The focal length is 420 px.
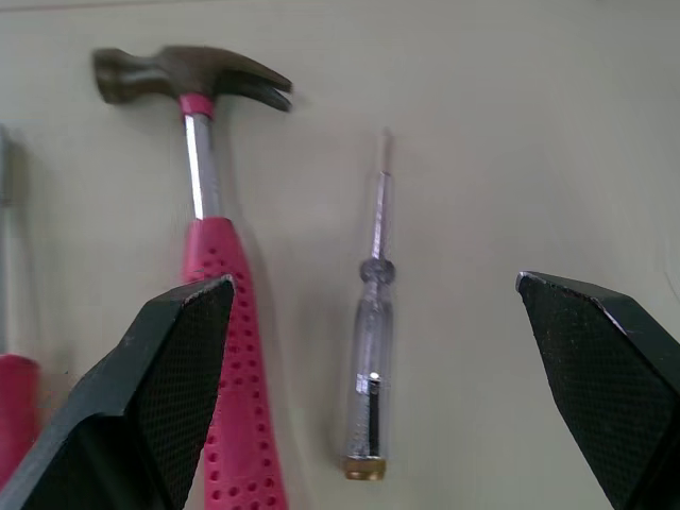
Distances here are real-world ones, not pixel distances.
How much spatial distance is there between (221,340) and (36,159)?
116 mm

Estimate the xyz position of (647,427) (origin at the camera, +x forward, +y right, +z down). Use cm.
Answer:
(6.2, 4.5, 2.5)

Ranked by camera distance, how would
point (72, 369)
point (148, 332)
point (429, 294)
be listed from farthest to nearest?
point (429, 294), point (72, 369), point (148, 332)

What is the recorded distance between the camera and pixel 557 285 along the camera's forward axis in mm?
86

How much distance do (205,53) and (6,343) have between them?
0.407 feet

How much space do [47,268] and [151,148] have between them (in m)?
0.06

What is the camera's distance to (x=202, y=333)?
80 mm

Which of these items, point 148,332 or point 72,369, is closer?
point 148,332

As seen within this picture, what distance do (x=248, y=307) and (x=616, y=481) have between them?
10.5cm

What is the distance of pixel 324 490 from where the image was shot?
12.2cm

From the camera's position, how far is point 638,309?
71mm

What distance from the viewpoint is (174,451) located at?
0.219 feet

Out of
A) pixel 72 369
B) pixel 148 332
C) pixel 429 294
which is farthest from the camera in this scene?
pixel 429 294

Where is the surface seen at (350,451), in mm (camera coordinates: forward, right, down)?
(126, 2, 59)

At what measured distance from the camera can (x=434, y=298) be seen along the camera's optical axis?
0.496 ft

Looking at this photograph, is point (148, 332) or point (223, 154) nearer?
point (148, 332)

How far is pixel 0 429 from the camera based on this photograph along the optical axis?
10.9cm

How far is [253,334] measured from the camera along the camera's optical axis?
0.13 m

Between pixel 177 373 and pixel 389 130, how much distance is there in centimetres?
14.3

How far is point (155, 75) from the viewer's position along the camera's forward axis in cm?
15.6

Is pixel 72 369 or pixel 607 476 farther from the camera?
pixel 72 369

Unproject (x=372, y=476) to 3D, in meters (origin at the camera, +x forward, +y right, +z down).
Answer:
(0.125, 0.009, 0.066)

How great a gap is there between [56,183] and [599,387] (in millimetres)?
173
